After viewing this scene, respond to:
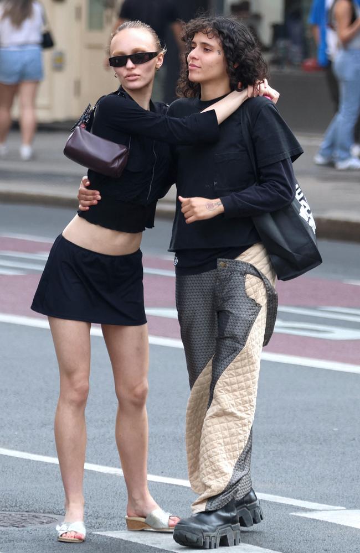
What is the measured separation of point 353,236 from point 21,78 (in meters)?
8.56

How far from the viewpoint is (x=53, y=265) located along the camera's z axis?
979 centimetres

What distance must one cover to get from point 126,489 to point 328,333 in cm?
698

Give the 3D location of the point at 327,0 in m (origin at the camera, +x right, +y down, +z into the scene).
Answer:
(1.76, -3.30, 32.53)

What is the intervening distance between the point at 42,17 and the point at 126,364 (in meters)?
24.3

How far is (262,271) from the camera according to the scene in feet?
31.7

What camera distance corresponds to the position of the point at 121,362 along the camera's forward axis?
9875 millimetres

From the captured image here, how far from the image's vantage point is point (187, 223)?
959 cm

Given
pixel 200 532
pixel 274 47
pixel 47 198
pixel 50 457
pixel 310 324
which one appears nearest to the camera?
pixel 200 532

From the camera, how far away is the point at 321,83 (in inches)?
1583

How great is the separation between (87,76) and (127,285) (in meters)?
36.0

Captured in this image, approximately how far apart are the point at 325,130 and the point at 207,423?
102ft

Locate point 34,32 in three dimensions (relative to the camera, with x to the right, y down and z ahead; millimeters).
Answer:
(-1792, -3013, 33594)

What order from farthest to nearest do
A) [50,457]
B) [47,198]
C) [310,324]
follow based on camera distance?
1. [47,198]
2. [310,324]
3. [50,457]

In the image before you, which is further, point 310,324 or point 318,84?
point 318,84

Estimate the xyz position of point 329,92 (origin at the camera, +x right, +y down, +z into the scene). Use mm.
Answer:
(2180, -2689, 39812)

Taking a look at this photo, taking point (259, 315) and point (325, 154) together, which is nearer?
point (259, 315)

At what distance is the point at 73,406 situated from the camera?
383 inches

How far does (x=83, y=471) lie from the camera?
1071 cm

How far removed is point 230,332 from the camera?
949 cm

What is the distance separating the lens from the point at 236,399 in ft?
31.1

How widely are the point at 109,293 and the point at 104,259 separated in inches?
5.4

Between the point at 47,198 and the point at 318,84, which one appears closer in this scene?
the point at 47,198
